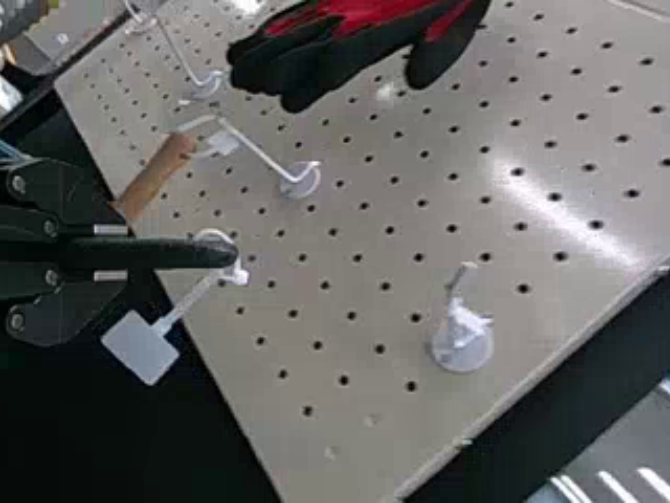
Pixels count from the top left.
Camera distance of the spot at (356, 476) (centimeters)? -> 25.5 cm
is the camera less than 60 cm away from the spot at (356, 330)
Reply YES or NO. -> YES
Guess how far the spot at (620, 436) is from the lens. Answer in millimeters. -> 237 mm
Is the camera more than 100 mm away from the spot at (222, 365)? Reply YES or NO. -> YES
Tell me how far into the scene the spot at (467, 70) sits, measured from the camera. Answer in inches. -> 14.1 in
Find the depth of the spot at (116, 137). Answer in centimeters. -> 45.8 cm
